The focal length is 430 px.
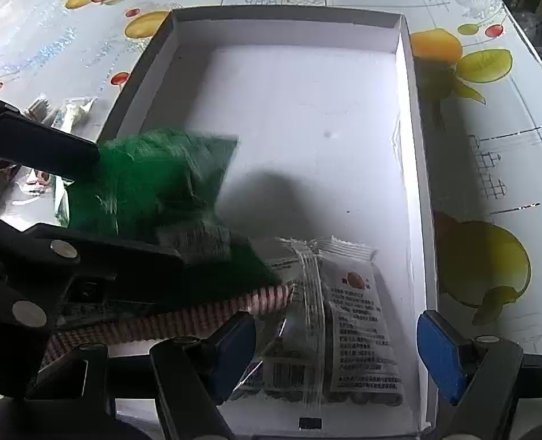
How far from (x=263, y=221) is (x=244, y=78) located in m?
0.135

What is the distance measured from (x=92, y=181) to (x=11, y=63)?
37.0cm

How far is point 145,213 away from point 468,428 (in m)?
0.139

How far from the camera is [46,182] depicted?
292mm

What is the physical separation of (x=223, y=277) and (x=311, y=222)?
0.094m

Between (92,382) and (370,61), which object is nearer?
(92,382)

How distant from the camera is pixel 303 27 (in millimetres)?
326

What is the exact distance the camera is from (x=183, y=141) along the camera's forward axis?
0.641 feet

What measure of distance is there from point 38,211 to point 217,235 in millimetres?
186

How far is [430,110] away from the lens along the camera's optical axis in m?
0.290

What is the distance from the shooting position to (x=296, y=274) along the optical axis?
189 mm

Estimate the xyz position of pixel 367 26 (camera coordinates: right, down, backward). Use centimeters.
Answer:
(7.4, -15.8, -31.5)

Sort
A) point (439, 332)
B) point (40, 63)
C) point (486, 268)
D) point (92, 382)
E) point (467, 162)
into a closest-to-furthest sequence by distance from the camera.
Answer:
1. point (92, 382)
2. point (439, 332)
3. point (486, 268)
4. point (467, 162)
5. point (40, 63)

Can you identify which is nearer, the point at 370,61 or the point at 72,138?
the point at 72,138

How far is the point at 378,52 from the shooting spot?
0.330 m

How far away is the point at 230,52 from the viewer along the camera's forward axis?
13.51 inches

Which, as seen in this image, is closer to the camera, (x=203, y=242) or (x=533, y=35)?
(x=203, y=242)

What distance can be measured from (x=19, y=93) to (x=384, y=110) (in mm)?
356

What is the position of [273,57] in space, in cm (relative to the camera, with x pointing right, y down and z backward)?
(-0.1, -13.3, -33.4)

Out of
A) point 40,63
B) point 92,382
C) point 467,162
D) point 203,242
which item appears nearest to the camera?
point 92,382

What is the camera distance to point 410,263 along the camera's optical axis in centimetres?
22.0

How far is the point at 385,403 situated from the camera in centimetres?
17.2

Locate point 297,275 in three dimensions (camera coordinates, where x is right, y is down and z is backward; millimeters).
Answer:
(12, 25, -189)
